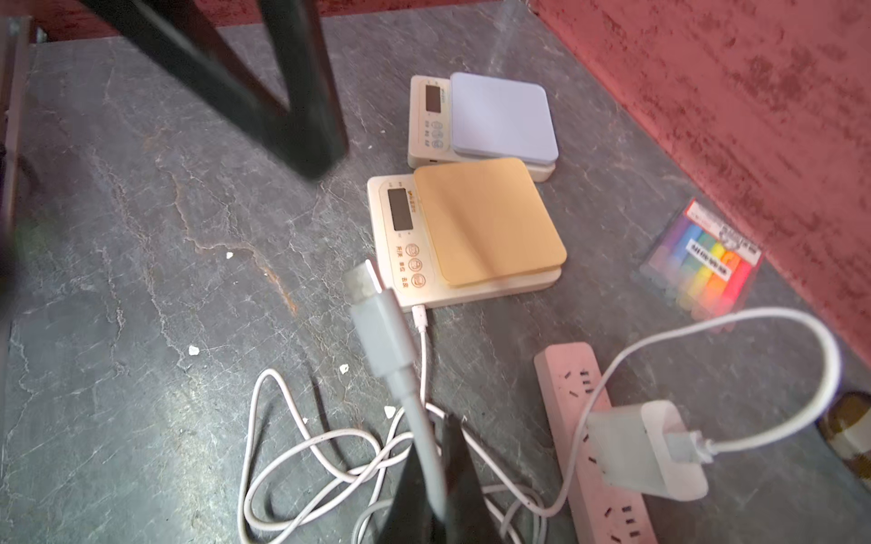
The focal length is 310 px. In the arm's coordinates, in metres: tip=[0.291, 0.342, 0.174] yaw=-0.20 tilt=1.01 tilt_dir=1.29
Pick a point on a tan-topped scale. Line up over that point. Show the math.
Tan-topped scale: at (471, 235)
Going straight down, the gripper lands at: (404, 454)
Gap right in the image ≈ 0.051 m
Gap up in the image ≈ 0.163 m
Image right, in the arm's axes = (cos(yaw), sin(yaw)) = (cos(-0.20), sin(-0.20)) = (0.980, -0.199)
Image up, in the arm's axes = (-sin(yaw), cos(yaw)) = (0.199, 0.980)
Move = gap right × image right + gap up × image up = 0.051 × (0.980, -0.199) + 0.163 × (0.199, 0.980) = (0.082, 0.150) m
New position = tip + move = (0.291, 0.342) + (0.082, 0.150) = (0.373, 0.492) m
Length of the move = √(0.082² + 0.150²) = 0.171 m
Already lined up (within 0.02 m)? 0.171 ≥ 0.02, so no
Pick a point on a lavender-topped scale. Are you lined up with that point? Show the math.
Lavender-topped scale: at (494, 123)
Going straight down, the gripper lands at: (404, 454)
Gap right in the image ≈ 0.085 m
Gap up in the image ≈ 0.311 m
Image right, in the arm's axes = (cos(yaw), sin(yaw)) = (cos(-0.20), sin(-0.20)) = (0.980, -0.199)
Image up, in the arm's axes = (-sin(yaw), cos(yaw)) = (0.199, 0.980)
Move = gap right × image right + gap up × image up = 0.085 × (0.980, -0.199) + 0.311 × (0.199, 0.980) = (0.145, 0.288) m
New position = tip + move = (0.291, 0.342) + (0.145, 0.288) = (0.436, 0.630) m
Length of the move = √(0.145² + 0.288²) = 0.322 m
Lined up (within 0.02 m)? 0.322 ≥ 0.02, so no
